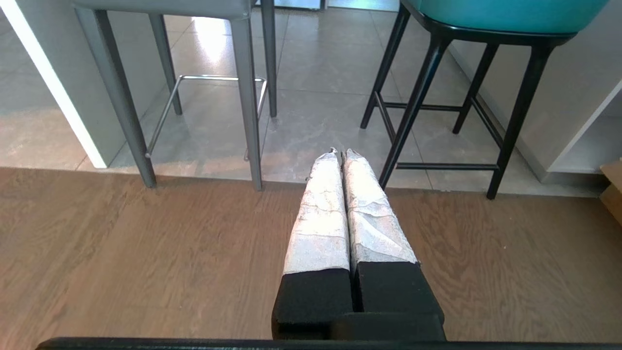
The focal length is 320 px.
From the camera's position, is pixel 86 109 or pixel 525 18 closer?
pixel 525 18

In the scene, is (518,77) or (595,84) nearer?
(595,84)

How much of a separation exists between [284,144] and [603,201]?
45.55 inches

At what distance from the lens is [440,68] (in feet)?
5.740

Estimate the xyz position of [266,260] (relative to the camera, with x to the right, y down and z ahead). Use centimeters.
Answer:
(-12.5, 22.3, 86.9)

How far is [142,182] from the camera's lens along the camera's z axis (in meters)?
1.031

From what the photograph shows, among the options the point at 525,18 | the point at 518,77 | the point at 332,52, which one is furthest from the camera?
the point at 332,52

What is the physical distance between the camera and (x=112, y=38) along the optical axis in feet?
2.391

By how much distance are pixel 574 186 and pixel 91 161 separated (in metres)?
1.721

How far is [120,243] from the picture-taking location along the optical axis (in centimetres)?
87.3

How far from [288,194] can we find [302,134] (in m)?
0.325

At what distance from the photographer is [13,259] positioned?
0.822m

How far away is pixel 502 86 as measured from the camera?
131.2 centimetres

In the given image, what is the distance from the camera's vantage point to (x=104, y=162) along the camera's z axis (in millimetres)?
1041

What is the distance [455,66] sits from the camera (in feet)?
5.844

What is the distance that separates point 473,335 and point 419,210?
383mm

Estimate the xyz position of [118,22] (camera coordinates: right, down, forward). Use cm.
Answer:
(-66.2, -53.7, 106.8)

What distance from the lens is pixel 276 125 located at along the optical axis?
4.255 feet

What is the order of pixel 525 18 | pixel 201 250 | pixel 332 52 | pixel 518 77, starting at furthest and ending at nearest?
pixel 332 52 → pixel 518 77 → pixel 201 250 → pixel 525 18

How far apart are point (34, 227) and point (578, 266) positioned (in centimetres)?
157.1

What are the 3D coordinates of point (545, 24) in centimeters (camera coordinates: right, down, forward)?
(49.1, -32.6, 65.7)

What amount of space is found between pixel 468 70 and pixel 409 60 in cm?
33.7
